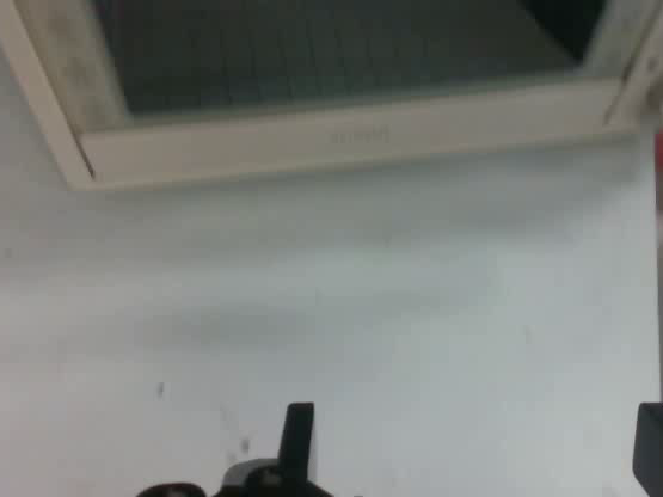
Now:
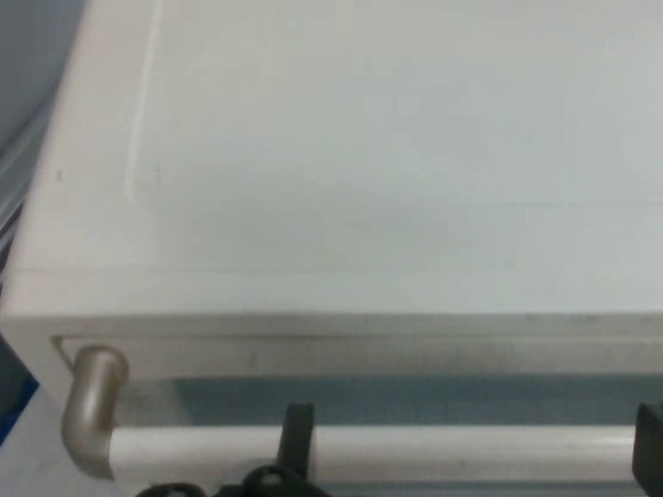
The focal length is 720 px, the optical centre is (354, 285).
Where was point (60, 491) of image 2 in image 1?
out of view
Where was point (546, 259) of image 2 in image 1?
out of view
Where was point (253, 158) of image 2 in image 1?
out of view
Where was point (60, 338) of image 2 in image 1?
out of view
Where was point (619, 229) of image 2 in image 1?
out of view
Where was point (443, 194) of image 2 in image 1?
out of view
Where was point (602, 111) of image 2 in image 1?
out of view
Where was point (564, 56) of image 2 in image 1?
out of view
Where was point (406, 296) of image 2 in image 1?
out of view
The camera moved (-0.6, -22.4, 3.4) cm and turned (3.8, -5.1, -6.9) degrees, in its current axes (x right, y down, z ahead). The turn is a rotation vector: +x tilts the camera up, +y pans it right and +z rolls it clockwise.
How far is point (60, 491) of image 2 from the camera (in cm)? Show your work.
Same point in image 1: out of view, so can't triangulate
Depth ~ 54.4 cm
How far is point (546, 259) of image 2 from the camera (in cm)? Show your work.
Same point in image 1: out of view, so can't triangulate
Depth ~ 31.4 cm
